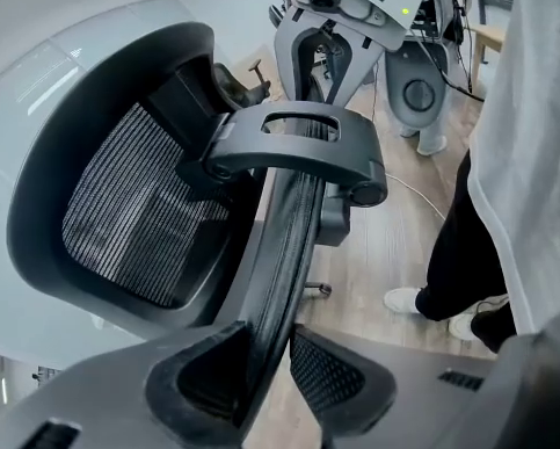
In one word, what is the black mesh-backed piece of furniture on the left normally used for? Sitting
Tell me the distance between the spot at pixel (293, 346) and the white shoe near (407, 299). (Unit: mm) 798
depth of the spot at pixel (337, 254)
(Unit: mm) 905
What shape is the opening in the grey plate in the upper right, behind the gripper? Round
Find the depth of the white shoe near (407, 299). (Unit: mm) 625
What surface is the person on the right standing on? A wood-look floor
